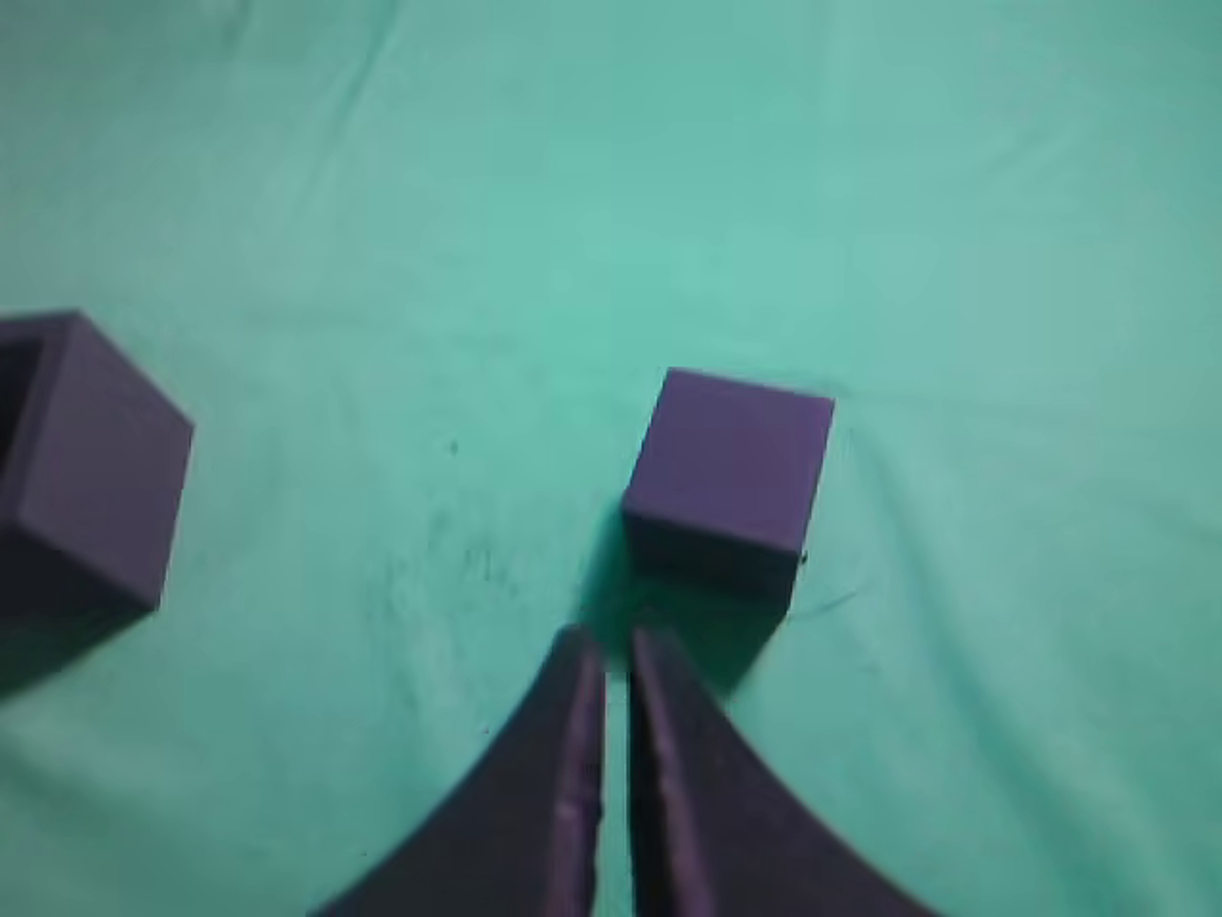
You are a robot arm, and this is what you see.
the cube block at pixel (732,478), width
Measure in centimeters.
About 5.4cm

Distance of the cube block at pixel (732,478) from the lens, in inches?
About 11.1in

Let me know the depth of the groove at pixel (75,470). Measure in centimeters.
About 28.8cm

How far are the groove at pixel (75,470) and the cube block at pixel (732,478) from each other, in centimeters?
About 20.0cm

